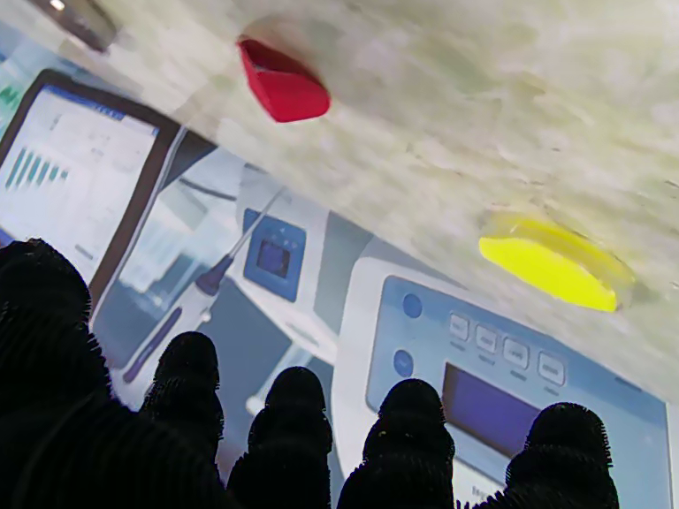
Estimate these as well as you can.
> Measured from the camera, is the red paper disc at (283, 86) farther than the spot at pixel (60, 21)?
No
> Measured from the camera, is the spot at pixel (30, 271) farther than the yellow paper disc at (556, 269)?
No
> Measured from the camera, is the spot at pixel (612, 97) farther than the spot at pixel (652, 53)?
Yes
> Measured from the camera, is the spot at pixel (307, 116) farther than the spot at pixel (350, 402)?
No
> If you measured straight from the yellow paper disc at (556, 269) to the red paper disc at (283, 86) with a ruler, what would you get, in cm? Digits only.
19.7
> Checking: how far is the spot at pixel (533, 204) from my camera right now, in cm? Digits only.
28.4
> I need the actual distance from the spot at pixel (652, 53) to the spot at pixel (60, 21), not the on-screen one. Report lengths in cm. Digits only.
51.3
